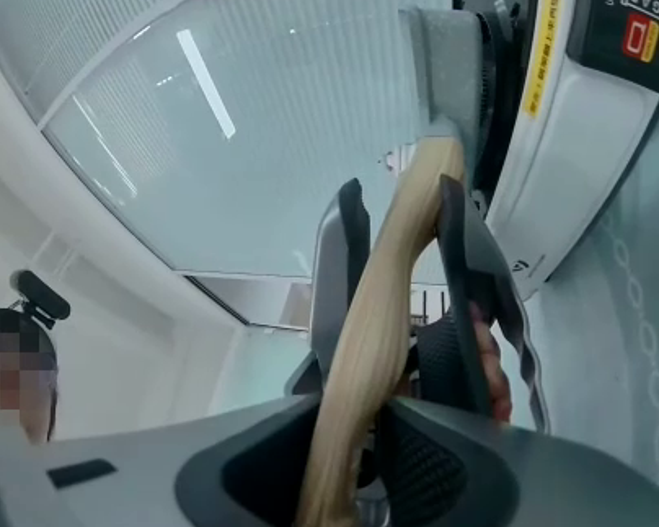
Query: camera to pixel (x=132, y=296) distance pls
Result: 212.5 cm.
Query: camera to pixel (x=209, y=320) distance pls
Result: 225.3 cm.
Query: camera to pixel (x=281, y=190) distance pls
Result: 77.8 cm.
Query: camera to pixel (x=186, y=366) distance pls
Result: 224.0 cm.
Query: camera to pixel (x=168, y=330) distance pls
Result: 240.7 cm.
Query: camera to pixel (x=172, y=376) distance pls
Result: 224.5 cm.
